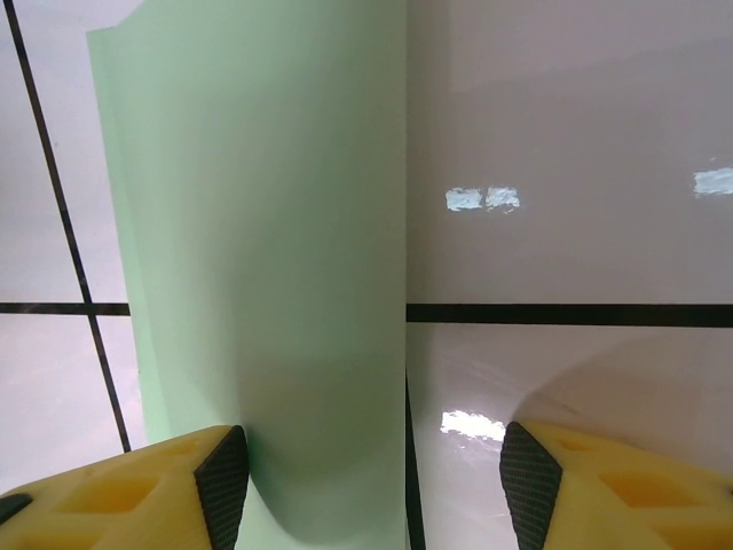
Weighing point column 84, row 493 against point column 288, row 527 for camera distance, the nearer is point column 84, row 493.
Of point column 132, row 262 and point column 306, row 148, the one nearer the lens is point column 306, row 148.
Looking at point column 166, row 383 and point column 616, row 455, the one further back is point column 166, row 383.
The picture puts point column 521, row 99 at a depth of 7.7 cm.
